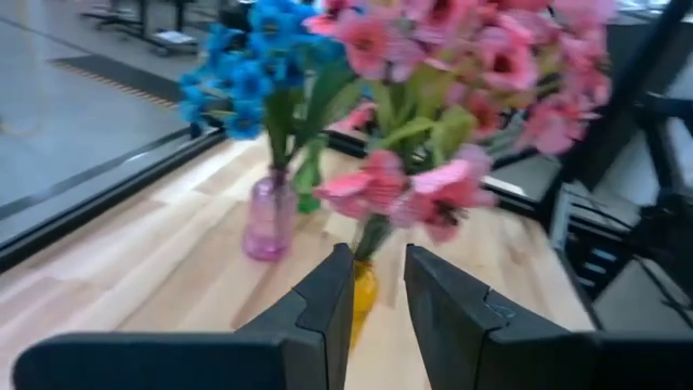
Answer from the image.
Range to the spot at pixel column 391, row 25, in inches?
6.1 inches
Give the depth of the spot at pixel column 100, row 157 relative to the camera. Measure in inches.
77.0 inches
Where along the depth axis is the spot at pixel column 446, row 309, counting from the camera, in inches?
2.9 inches
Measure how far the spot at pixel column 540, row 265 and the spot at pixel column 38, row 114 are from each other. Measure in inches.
110.2 inches
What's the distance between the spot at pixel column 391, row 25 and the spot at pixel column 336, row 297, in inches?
5.1 inches
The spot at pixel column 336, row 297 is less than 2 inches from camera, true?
No
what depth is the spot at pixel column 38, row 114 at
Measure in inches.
84.3 inches
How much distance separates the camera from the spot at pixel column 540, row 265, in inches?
25.4 inches
